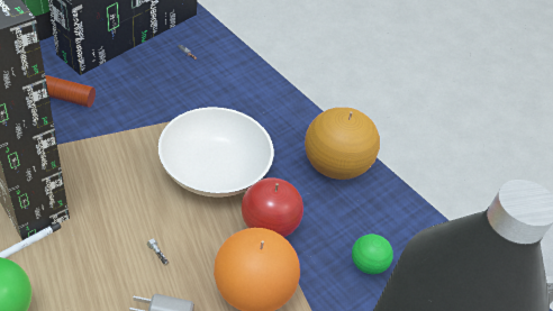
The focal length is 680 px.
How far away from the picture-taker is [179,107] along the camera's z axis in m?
0.819

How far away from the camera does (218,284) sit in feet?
2.025

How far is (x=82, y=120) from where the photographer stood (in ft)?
2.571

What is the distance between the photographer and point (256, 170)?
0.749 m

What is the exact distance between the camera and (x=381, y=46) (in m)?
2.456

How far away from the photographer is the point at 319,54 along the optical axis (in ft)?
7.832

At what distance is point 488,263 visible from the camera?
0.377 m

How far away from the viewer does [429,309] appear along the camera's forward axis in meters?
0.397

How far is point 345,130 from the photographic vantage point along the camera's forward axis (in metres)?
0.725
